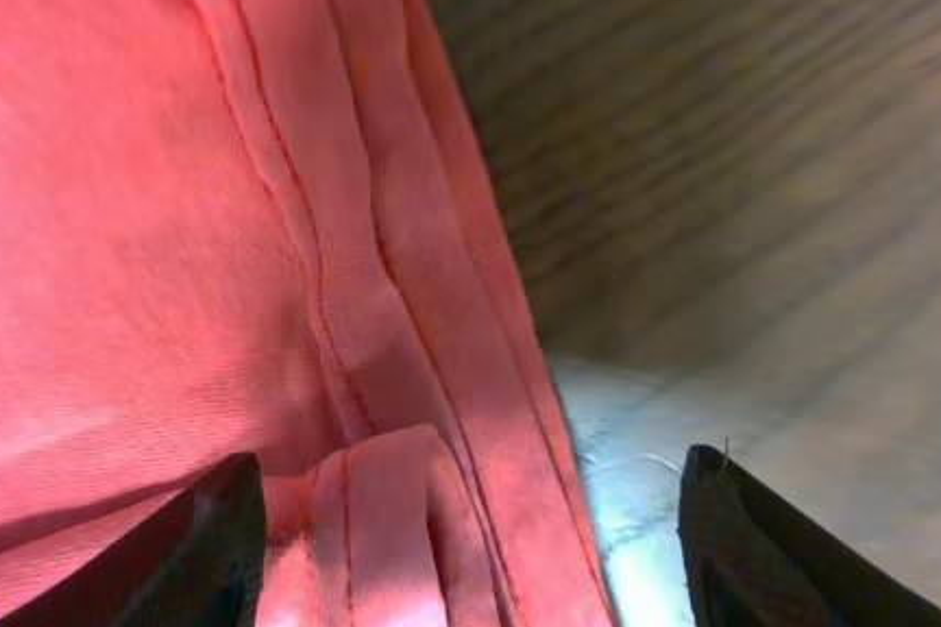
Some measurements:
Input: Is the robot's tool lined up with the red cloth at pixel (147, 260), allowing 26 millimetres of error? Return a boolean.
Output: false
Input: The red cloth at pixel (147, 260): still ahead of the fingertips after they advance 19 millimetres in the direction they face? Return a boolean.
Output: true
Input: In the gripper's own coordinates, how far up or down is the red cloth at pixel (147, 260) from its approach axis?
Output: 22 millimetres up
